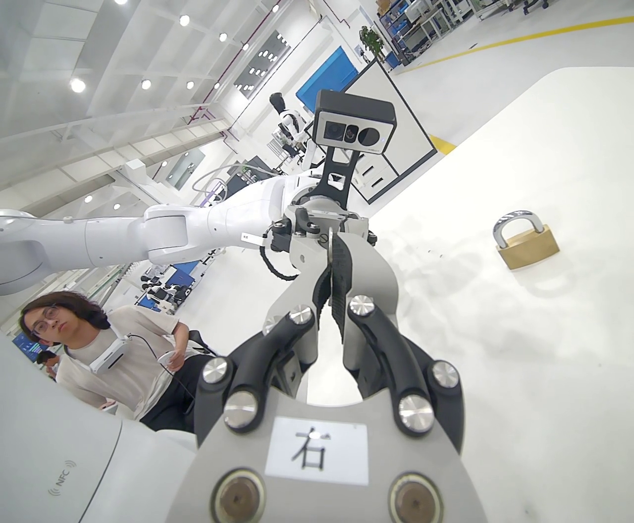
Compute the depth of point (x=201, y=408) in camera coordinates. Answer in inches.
around 2.4 in
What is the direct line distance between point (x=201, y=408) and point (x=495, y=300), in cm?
around 25.3 cm
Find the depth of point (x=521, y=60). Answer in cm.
around 190.1 cm
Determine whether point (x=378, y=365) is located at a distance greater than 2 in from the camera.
yes
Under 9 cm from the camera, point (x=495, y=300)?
no
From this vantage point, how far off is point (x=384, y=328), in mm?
around 78 mm
